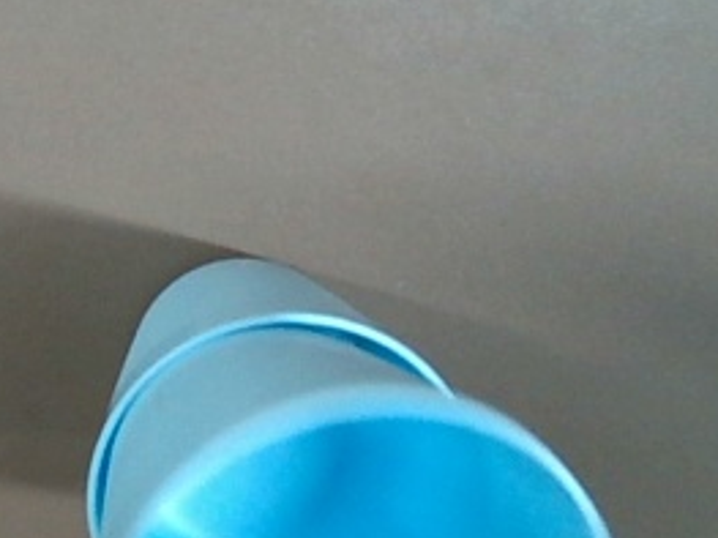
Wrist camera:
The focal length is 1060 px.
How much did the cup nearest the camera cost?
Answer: The photo doesn't show what the cup cost, so I can't tell.
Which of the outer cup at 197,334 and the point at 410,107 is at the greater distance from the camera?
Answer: Of the outer cup at 197,334 and the point at 410,107, the one farther from the camera is the point at 410,107.
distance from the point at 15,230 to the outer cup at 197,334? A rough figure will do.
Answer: The distance of the point at 15,230 from the outer cup at 197,334 is about 0.07 m.
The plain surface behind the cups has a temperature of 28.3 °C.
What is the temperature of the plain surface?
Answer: The plain surface is at 28.3 °C.
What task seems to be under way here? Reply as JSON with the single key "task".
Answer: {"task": "stacking or unstacking cups"}
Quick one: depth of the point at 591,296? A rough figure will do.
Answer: Along the camera's viewing axis, the point at 591,296 is 0.30 m out.
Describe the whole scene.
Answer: Two blue cups, one nested inside the other, are seen from close up at the bottom of the picture. Behind them is a plain grey-brown surface with darker shadows across it. The image is somewhat blurry.
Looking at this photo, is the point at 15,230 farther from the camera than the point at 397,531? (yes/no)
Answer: yes
